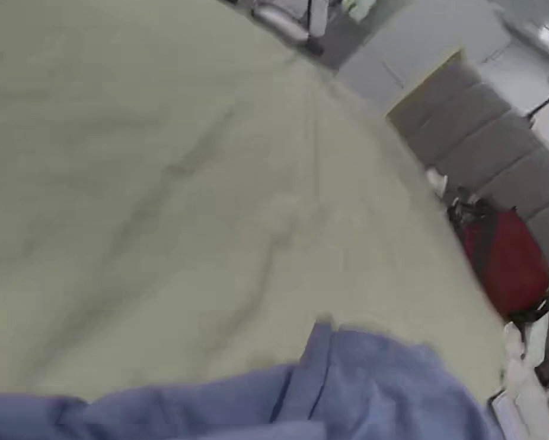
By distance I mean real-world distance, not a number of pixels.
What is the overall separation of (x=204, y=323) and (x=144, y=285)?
0.123 feet

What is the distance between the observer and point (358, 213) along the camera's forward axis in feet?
1.344

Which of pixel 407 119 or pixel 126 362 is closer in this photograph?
pixel 126 362

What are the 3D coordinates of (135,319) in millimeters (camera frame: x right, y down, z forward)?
(-68, 43, 150)

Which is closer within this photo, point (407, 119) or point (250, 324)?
point (250, 324)

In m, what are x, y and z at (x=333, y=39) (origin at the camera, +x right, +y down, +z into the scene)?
(0.503, -1.916, 3.275)

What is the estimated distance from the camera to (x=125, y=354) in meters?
0.135

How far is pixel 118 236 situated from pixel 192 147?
118 mm

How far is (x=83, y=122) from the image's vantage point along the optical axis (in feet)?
0.698

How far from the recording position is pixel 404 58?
2.897 meters

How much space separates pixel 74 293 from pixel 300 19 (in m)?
3.353

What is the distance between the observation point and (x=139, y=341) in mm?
143

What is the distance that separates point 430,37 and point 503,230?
2.872 m

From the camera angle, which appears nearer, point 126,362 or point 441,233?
point 126,362

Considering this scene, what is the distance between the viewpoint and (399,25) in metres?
2.674

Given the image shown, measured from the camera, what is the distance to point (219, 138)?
30.9 centimetres

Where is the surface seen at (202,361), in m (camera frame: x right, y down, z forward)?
(-0.038, 0.067, 0.156)

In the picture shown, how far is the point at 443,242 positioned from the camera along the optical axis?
620 mm

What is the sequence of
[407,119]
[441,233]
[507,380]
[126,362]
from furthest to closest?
[407,119], [441,233], [507,380], [126,362]

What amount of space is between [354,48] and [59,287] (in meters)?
3.348

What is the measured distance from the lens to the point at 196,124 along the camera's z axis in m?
0.299

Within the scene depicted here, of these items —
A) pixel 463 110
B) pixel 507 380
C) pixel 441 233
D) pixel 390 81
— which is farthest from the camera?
pixel 390 81

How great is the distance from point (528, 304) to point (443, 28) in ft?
10.006
